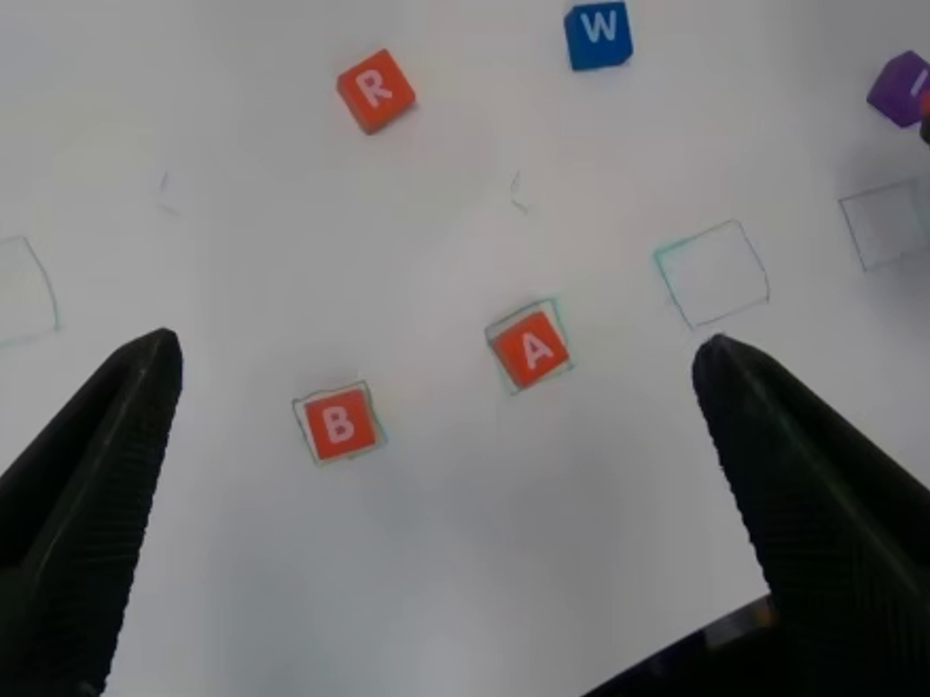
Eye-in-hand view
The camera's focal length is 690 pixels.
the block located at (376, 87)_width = 3.3 cm
